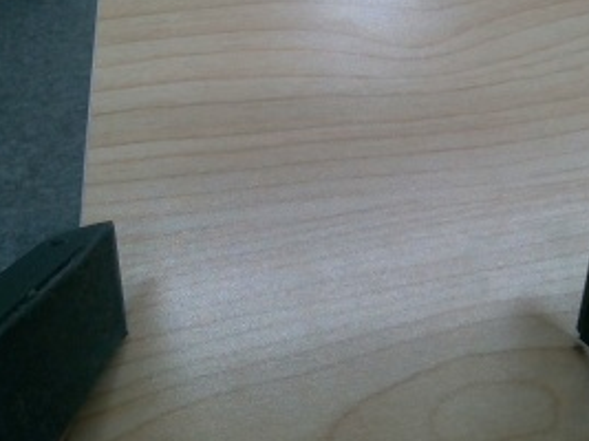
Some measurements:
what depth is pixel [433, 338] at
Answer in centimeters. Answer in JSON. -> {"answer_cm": 9.6}
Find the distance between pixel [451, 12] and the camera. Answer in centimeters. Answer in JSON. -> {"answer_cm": 13.9}
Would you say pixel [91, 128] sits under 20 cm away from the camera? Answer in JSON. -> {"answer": true}
